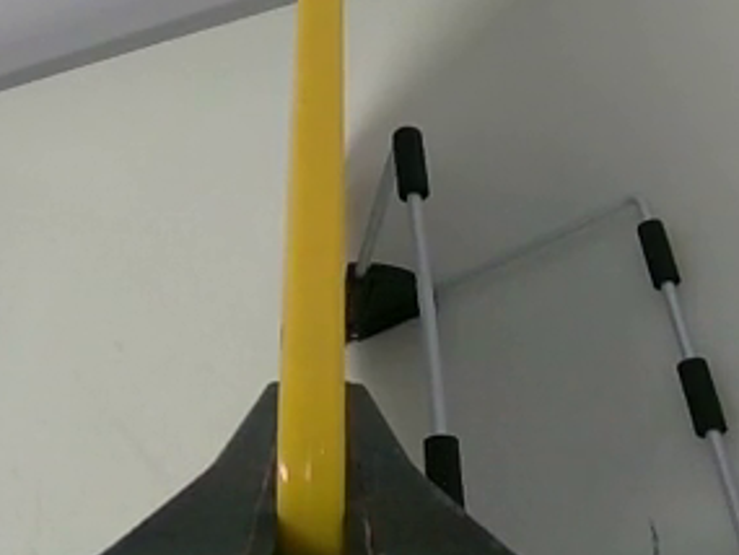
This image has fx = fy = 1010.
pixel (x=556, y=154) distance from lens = 17.4 in
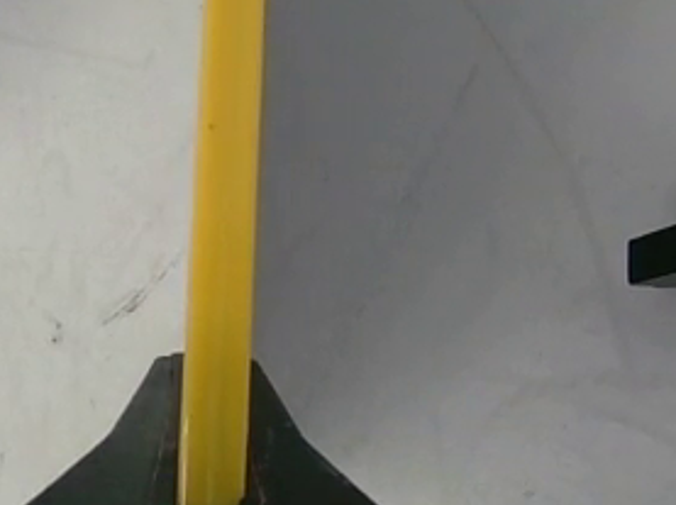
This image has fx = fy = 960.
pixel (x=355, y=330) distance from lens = 13.2 in
